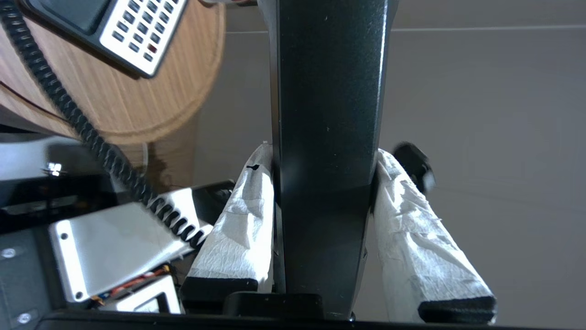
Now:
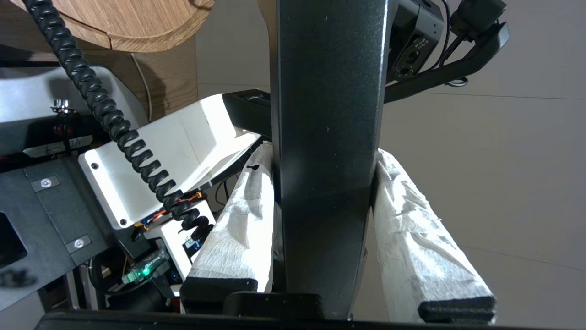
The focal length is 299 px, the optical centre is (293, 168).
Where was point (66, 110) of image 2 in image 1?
[56, 173]
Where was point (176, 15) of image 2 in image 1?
[165, 111]
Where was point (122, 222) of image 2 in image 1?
[78, 295]
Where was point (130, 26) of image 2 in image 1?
[118, 123]
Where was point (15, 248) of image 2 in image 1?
out of view
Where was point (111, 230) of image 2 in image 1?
[63, 303]
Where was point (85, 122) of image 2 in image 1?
[72, 184]
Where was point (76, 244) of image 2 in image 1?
[21, 319]
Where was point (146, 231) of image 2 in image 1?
[101, 306]
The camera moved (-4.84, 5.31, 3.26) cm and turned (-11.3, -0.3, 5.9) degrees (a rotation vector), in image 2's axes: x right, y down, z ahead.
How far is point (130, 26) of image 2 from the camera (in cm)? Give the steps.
Same point in image 1: (118, 123)
Lens distortion: small
Corrected for the turn = (118, 123) rotated by (11.3, 0.3, -5.9) degrees = (105, 80)
Parallax in y = 80 - 26 = 54 px
Pixels from centre = 80 - 168 = -88 px
Depth = (focal length * move down - pixels from centre * move ahead) / parallax = (299 * 5.31 - (-88) * 3.26) / 54 = (1587.69 - (-286.88)) / 54 = 1874.57 / 54 = 34.7 cm
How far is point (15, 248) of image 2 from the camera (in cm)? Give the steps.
Same point in image 1: out of view, so can't triangulate
Estimated depth ~ 35.4 cm
